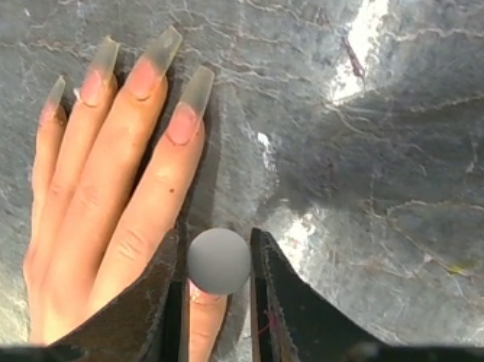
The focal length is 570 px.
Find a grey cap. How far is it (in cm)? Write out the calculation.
Location: (219, 252)
Endpoints: (219, 228), (219, 294)
Size in pixels = 294 - 228 = 66 px
True size ~ 1.6 cm
Depth = focal length * true size / size in pixels = 570 * 1.6 / 66 = 13.8 cm
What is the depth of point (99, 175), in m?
0.176
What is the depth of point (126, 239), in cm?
17.5
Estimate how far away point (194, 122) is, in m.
0.158
